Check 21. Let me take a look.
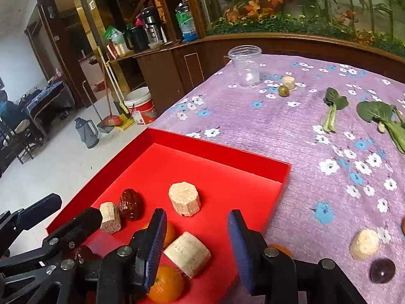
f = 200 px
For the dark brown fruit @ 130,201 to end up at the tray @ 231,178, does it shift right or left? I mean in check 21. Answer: right
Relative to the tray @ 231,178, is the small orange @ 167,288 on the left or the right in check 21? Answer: left
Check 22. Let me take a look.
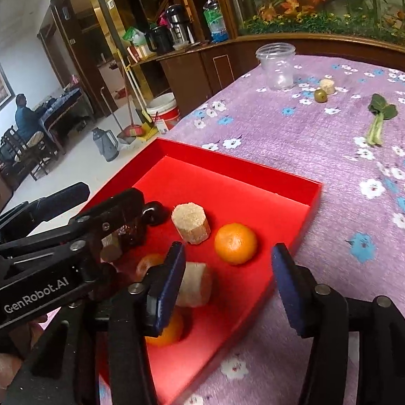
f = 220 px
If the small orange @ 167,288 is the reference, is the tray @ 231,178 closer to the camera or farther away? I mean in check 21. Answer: farther
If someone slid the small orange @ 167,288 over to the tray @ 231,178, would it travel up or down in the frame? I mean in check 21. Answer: up
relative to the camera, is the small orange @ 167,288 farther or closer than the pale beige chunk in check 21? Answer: closer
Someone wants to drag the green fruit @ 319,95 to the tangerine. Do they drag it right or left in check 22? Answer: left
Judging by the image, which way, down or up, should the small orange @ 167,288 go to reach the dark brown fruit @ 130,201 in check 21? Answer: up
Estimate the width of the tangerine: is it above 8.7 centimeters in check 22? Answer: no
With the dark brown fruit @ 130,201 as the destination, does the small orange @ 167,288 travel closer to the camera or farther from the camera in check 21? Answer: farther
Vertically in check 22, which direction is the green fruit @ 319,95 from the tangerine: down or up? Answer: up
